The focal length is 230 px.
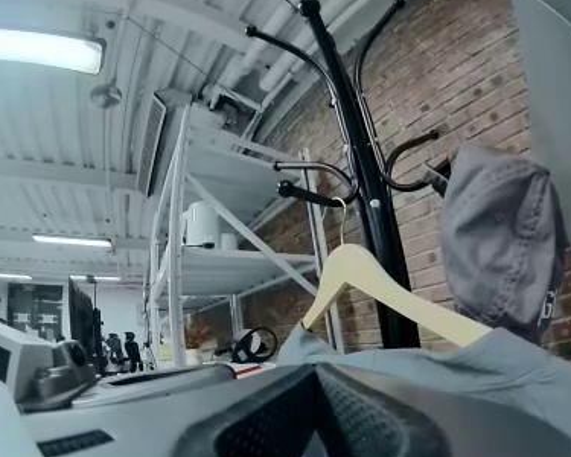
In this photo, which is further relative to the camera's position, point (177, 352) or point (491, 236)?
point (177, 352)

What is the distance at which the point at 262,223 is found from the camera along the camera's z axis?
61.94 inches

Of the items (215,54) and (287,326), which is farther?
(215,54)

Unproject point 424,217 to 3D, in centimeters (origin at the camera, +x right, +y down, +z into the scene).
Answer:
(47.1, -4.8, 70.2)

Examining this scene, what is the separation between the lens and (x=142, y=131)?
6.451 ft

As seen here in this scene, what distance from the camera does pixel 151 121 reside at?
1601 millimetres

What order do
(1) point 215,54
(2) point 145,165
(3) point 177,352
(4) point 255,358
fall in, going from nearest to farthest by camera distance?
1. (3) point 177,352
2. (4) point 255,358
3. (1) point 215,54
4. (2) point 145,165

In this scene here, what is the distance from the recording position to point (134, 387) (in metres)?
0.102

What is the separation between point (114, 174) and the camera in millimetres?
2368

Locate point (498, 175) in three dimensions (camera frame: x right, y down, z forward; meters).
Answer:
(0.182, -0.051, 0.149)

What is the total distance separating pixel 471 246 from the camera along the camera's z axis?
16.2cm

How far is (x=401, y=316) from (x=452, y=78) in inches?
35.64

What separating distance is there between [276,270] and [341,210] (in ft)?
1.370

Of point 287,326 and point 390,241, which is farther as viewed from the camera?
point 287,326

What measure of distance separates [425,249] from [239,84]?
1.574m

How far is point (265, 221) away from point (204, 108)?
894 millimetres

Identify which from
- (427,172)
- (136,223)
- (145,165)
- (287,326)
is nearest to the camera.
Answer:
(427,172)

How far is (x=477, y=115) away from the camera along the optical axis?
574 mm

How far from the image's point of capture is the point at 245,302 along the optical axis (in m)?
1.682

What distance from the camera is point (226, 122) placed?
166.9 cm

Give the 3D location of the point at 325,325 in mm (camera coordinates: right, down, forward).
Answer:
(178, 447, 988)

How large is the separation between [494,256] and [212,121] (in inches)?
71.00

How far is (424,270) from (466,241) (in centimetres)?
60.5
